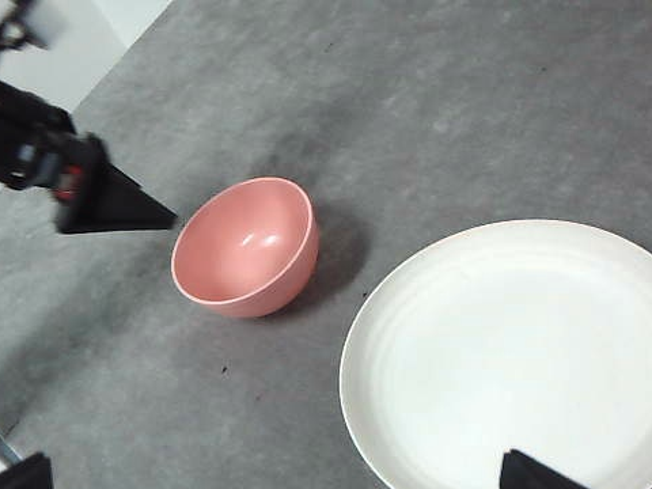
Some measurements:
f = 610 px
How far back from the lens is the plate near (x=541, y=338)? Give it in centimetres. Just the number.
37.1
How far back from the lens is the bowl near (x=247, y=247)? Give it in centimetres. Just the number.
52.1
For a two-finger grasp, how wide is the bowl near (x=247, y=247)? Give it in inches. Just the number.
4.8
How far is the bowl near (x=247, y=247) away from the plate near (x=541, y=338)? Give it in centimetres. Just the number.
24.8
